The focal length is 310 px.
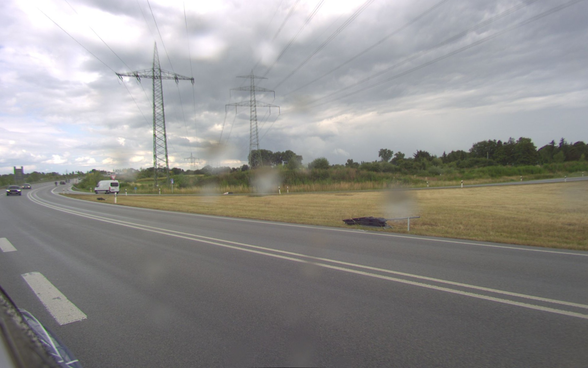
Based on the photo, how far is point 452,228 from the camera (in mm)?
10505

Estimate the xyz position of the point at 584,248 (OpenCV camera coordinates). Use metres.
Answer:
(6.57, 1.41, 6.81)

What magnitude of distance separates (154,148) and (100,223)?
199ft

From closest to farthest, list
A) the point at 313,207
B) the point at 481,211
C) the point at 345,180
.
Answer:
1. the point at 481,211
2. the point at 313,207
3. the point at 345,180

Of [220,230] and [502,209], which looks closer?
[220,230]

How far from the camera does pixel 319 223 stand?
1241 cm

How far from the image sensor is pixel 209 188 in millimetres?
60343

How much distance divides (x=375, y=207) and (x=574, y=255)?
1307 cm

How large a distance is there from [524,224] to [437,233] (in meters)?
3.79

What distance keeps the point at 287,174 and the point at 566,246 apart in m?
54.1

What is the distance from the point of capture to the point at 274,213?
17239 millimetres

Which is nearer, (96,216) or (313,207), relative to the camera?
(96,216)

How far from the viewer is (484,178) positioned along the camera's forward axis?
2653 inches

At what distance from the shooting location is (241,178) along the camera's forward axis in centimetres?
6098

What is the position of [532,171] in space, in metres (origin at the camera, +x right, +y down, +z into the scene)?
(61.79, -2.70, 77.63)

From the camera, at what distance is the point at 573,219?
11.3 meters

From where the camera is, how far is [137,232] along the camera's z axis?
34.3 ft

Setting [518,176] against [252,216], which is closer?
[252,216]

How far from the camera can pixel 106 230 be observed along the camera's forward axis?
36.9ft

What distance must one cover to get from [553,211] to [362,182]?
42.9 meters

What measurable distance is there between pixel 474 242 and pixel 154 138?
71616mm

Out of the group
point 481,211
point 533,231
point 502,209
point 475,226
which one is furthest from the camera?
point 502,209

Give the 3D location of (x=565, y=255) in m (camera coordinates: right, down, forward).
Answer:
(5.56, 1.42, 6.16)
